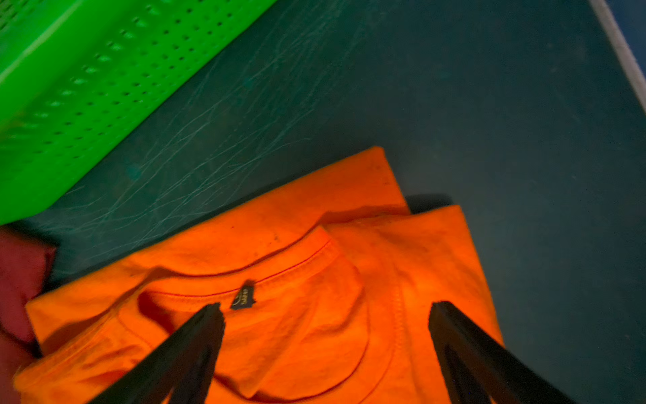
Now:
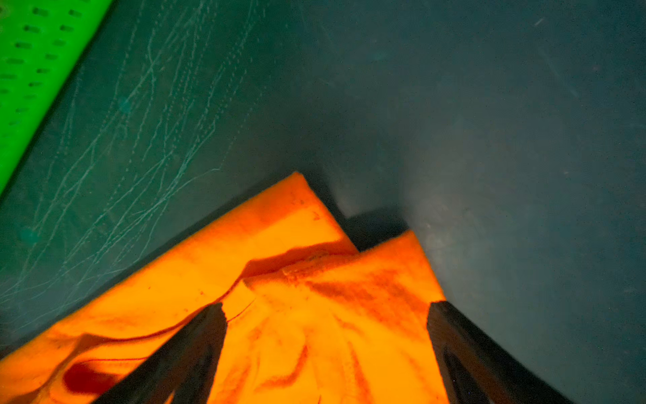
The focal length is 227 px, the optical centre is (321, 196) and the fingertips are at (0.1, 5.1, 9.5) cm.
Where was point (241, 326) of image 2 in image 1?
[306, 270]
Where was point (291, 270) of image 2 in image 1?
[363, 220]
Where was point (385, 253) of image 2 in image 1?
[439, 216]
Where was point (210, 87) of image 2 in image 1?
[317, 78]
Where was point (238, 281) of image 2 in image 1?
[314, 228]
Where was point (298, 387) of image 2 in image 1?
[348, 334]
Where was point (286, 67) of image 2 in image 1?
[375, 73]
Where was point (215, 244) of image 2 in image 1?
[300, 195]
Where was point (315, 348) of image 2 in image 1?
[372, 292]
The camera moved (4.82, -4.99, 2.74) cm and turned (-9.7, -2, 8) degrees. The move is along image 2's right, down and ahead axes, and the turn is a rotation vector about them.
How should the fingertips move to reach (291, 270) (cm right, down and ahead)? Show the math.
In image 1: (363, 220)
Lens distortion: small
With the camera's turn undone = (363, 220) rotated by (9.7, 2, -8) degrees = (371, 175)
Shift in y = 175 - 270 = -95 px
Pixels from centre = 175 - 196 = -21 px
Depth = (focal length * move down - pixels from centre * move ahead) / shift = (227 * (-4.99) - (-21) * 2.74) / (-95) = (-1132.73 - (-57.54)) / (-95) = -1075.19 / (-95) = 11.3 cm
Right of the camera ~ -1.5 cm
Down from the camera ~ 3.5 cm
Offset = (right, down, depth) - fingertips = (-1.5, 3.5, 11.3) - (0.1, 5.1, 9.5) = (-1.6, -1.6, 1.8) cm
Would closing now pinch that exact spot? no
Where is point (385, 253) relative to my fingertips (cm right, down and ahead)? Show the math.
In image 1: (439, 216)
Lens distortion: small
With the camera's turn undone = (439, 216) rotated by (9.7, 2, -8) degrees = (449, 160)
Shift in y = 160 - 253 = -93 px
Pixels from centre = 160 - 196 = -36 px
Depth = (focal length * move down - pixels from centre * move ahead) / shift = (227 * (-4.99) - (-36) * 2.74) / (-93) = (-1132.73 - (-98.64)) / (-93) = -1034.09 / (-93) = 11.1 cm
Right of the camera ~ 3.2 cm
Down from the camera ~ 2.6 cm
Offset = (right, down, depth) - fingertips = (3.2, 2.6, 11.1) - (0.1, 5.1, 9.5) = (3.1, -2.5, 1.6) cm
Would closing now pinch that exact spot? no
